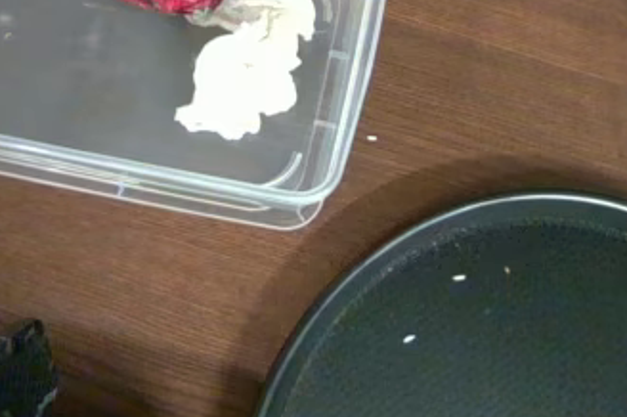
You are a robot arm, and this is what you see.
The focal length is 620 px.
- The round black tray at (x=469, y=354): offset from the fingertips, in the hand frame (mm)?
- 63 mm to the right, 203 mm down and 195 mm forward from the fingertips.
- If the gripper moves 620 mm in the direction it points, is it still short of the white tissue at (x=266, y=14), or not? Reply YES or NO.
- NO
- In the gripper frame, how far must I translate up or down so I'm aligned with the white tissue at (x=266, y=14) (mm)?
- For the arm to point straight at the white tissue at (x=266, y=14), its up/down shift in the gripper's own frame is 30 mm down.
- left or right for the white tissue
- Left.
